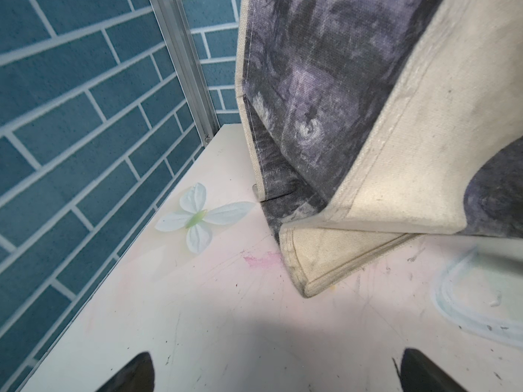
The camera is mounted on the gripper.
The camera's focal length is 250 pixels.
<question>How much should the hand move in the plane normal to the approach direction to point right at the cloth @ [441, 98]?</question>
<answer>It's 8.0cm right and 7.9cm up.</answer>
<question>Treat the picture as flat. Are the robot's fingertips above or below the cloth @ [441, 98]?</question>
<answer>The robot's fingertips appear below the cloth @ [441, 98] in the picture.</answer>
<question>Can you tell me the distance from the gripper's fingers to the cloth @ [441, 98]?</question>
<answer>Distance is 13.1cm.</answer>
